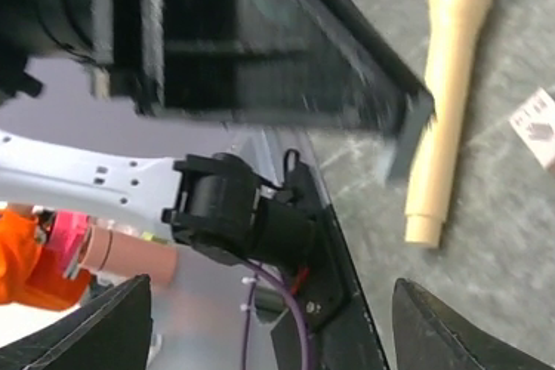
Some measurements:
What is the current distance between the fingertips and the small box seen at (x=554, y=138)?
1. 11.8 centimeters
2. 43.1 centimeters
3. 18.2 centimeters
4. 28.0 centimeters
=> 4. 28.0 centimeters
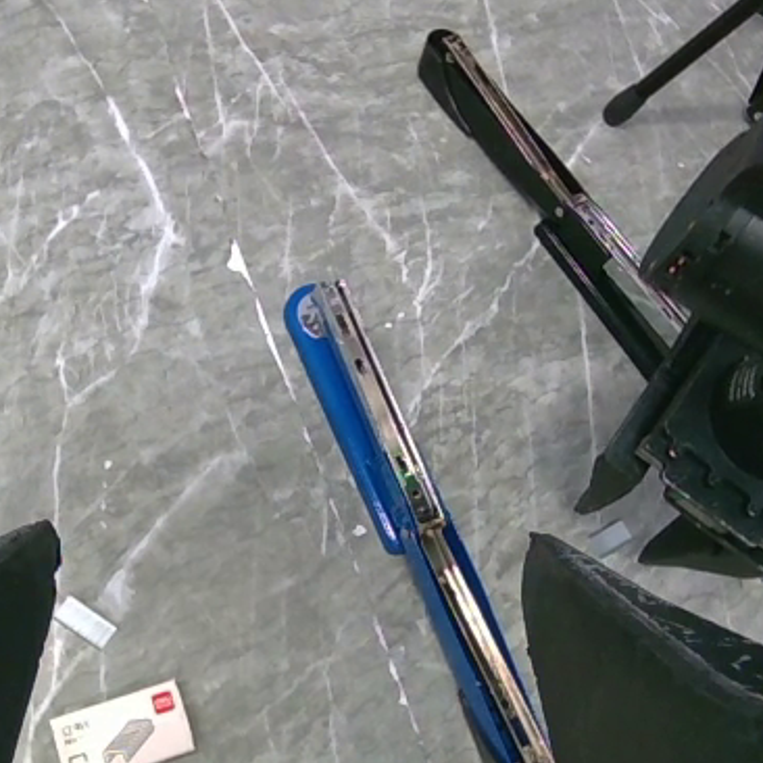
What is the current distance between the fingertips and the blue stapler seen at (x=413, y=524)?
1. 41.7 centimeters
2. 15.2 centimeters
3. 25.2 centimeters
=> 3. 25.2 centimeters
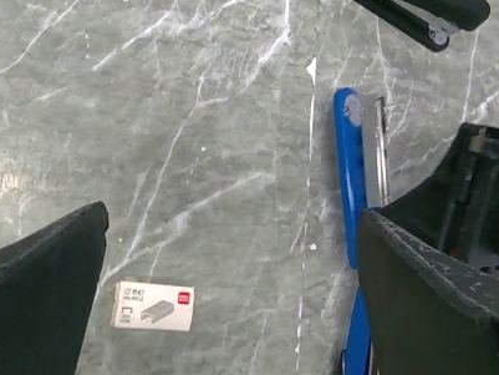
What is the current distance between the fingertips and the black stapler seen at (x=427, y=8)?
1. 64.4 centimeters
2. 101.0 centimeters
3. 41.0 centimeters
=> 3. 41.0 centimeters
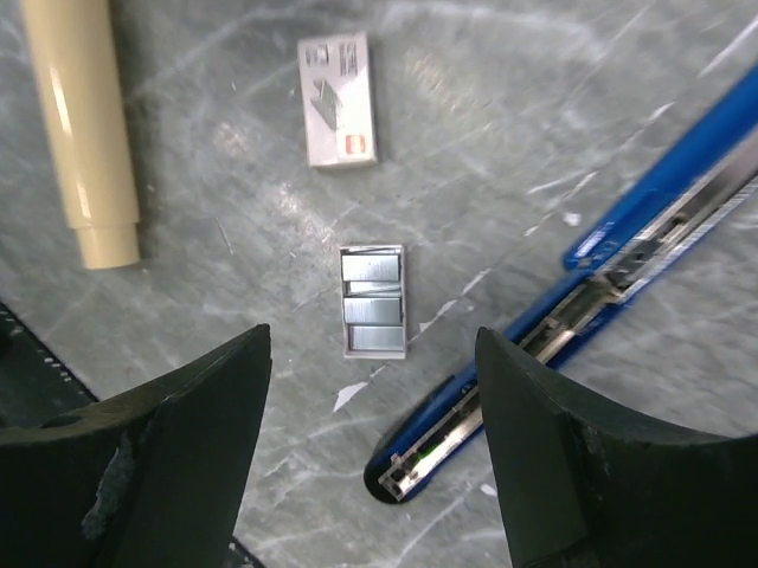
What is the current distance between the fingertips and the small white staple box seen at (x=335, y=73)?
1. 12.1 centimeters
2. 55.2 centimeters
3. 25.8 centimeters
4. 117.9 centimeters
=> 1. 12.1 centimeters
